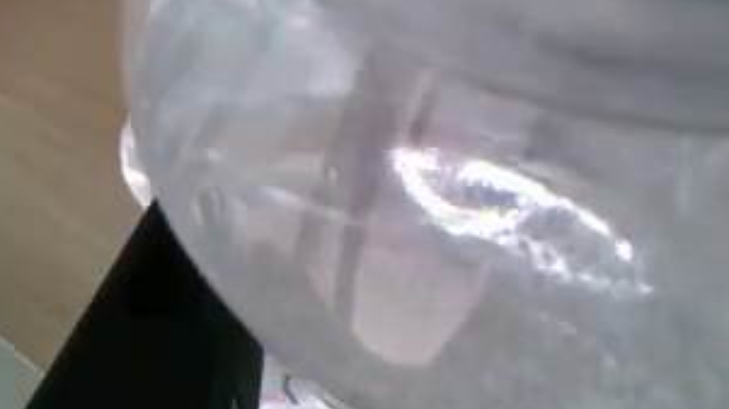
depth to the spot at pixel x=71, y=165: 566 mm
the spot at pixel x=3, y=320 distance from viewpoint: 529 mm
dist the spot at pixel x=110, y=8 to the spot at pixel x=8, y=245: 199 mm
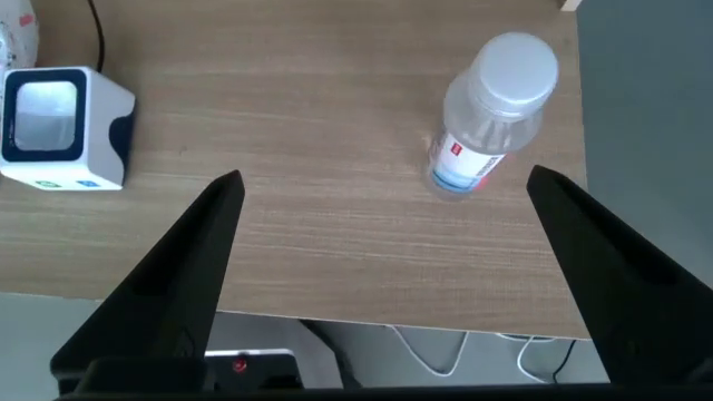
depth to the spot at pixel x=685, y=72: 1104 mm
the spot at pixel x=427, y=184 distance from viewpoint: 367 mm
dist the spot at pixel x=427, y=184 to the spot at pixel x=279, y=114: 176 mm
